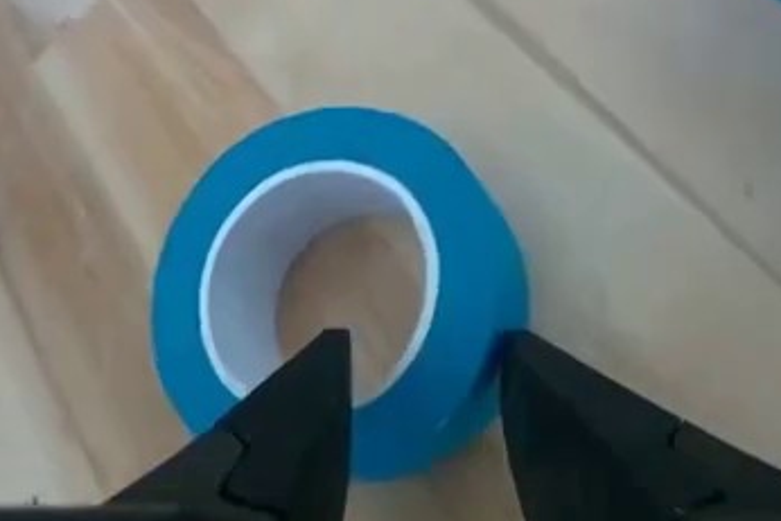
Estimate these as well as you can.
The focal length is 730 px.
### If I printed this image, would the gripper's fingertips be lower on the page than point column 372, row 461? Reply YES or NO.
NO.

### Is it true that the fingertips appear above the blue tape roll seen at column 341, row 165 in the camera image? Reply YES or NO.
NO.

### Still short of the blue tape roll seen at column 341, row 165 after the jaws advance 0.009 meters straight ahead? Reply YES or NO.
YES.

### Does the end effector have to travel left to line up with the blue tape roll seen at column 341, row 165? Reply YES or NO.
YES.

